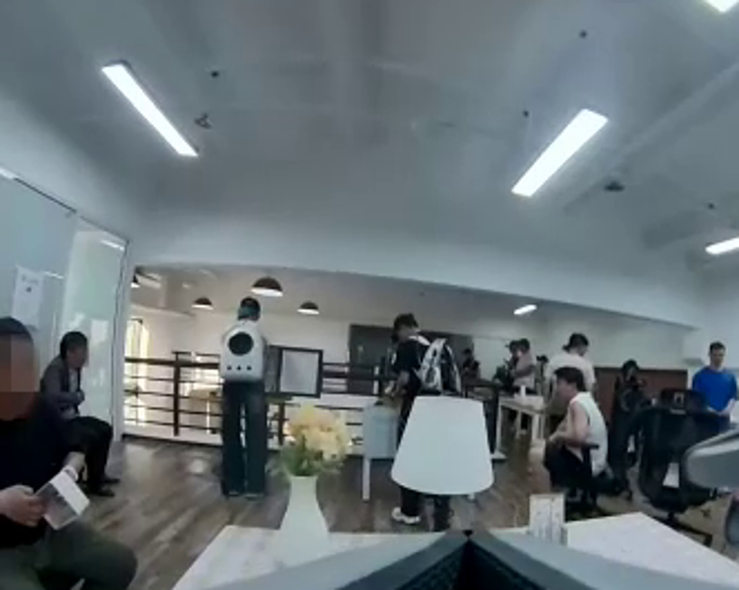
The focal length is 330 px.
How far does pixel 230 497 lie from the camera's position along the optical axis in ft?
8.008

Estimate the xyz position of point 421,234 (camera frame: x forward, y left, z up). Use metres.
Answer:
(3.827, -0.566, 0.686)

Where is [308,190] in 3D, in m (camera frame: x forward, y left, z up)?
(3.929, 0.699, 1.166)

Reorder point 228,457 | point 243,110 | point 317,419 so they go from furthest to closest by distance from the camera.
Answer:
point 243,110 → point 228,457 → point 317,419

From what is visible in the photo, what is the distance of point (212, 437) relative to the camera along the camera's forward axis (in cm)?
409.3

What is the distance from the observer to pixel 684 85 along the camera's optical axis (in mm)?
1792

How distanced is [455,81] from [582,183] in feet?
6.083

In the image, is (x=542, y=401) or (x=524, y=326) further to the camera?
(x=524, y=326)

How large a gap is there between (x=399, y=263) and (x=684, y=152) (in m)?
3.176

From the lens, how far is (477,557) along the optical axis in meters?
0.080

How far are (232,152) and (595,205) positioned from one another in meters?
4.397

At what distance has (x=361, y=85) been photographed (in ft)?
10.072

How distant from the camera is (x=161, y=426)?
160.72 inches

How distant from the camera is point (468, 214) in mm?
3852

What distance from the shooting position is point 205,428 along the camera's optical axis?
408.8 cm

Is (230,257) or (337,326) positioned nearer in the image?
(230,257)

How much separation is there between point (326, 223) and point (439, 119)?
1.595m

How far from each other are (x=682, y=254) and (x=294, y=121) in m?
5.389

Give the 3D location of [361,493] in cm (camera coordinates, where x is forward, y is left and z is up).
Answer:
(251.9, 13.9, -161.2)

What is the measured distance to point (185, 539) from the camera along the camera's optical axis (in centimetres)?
173.0

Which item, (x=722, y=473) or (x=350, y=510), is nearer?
(x=722, y=473)

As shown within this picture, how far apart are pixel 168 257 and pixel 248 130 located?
1.632 metres

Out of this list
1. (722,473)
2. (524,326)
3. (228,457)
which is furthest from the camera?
(524,326)
